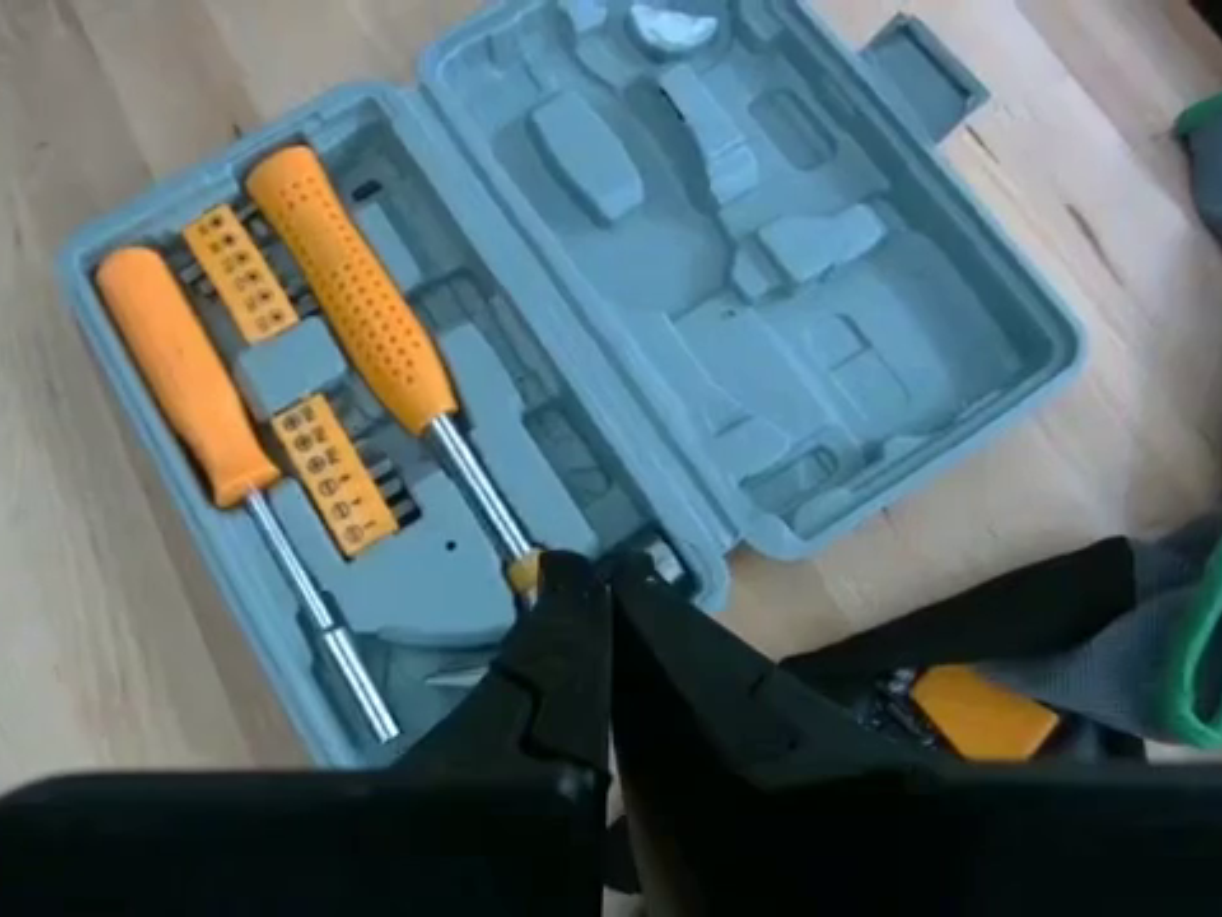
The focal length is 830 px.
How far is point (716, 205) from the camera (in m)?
0.260
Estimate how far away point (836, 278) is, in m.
0.258
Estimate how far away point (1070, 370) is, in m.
0.232
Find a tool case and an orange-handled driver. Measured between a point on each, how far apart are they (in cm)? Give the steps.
Tool case: at (739, 314), depth ≈ 25.5 cm
Orange-handled driver: at (179, 360), depth ≈ 23.9 cm
Offset across the image ≈ 16.7 cm
Depth offset = 25.5 − 23.9 = 1.6 cm
Total distance = √(offset across the image² + depth offset²) = √(16.7² + 1.6²) = 16.8 cm
